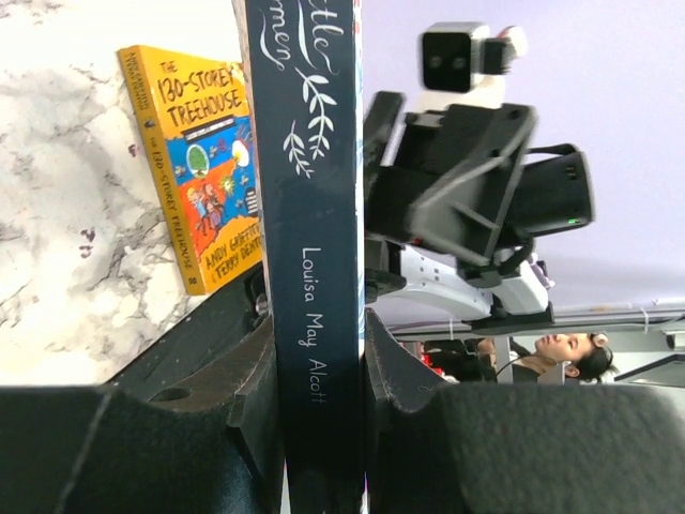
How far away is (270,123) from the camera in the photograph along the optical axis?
0.087 meters

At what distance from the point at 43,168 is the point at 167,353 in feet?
0.527

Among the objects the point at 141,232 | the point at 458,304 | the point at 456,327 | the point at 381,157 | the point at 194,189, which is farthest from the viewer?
the point at 456,327

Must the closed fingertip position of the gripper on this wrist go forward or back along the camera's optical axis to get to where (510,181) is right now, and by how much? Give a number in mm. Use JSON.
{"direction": "forward", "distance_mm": 102}

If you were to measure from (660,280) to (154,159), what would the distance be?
80.8 cm

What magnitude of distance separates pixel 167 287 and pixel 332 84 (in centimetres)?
29.9

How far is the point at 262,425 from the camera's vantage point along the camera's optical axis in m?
0.086

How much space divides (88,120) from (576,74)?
2.165 feet

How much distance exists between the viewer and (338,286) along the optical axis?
0.097m

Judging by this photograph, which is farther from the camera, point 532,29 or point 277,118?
point 532,29

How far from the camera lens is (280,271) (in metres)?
0.097

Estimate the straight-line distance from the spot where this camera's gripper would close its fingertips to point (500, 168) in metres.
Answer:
0.160

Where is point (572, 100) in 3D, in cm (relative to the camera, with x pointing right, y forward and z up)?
(35.2, 64.7, 25.2)

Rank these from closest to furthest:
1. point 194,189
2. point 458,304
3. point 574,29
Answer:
point 194,189 < point 458,304 < point 574,29

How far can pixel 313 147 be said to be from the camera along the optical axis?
0.088m

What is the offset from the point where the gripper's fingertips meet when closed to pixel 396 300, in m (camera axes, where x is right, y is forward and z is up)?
(0.106, 0.679, -0.056)

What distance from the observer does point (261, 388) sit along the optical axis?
3.36 inches

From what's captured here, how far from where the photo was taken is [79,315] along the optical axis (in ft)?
0.858

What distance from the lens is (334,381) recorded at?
0.341 feet

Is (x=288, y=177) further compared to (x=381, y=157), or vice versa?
(x=381, y=157)

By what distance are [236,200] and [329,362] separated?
33.1 cm

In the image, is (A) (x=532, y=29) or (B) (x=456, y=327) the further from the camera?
(B) (x=456, y=327)

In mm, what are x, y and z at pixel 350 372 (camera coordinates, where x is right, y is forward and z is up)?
(1, 103, -27)

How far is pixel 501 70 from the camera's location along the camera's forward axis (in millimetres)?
288

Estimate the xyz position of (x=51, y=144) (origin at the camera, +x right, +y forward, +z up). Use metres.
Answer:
(-0.179, 0.253, 0.072)

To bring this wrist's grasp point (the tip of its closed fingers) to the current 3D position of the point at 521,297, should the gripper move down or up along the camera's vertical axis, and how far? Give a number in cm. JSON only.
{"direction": "down", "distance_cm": 2.6}

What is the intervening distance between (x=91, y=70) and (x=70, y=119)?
0.044 metres
